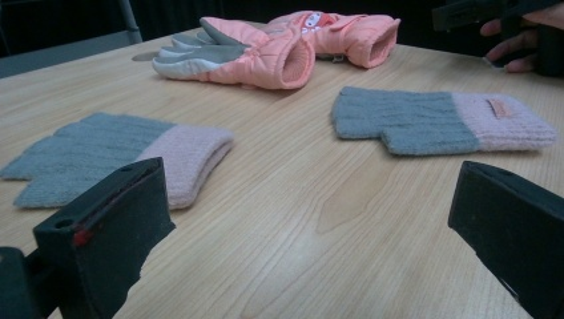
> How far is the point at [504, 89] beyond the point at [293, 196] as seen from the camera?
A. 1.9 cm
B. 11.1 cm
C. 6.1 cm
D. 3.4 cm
B. 11.1 cm
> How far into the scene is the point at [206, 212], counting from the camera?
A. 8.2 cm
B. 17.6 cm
B. 17.6 cm
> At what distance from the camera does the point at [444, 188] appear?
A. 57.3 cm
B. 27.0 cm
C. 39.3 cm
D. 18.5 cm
D. 18.5 cm
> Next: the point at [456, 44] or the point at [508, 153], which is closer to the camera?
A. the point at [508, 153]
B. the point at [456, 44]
A. the point at [508, 153]
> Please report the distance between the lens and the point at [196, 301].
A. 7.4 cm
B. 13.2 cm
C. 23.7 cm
B. 13.2 cm
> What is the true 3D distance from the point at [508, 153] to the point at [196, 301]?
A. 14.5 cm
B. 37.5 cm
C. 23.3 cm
C. 23.3 cm
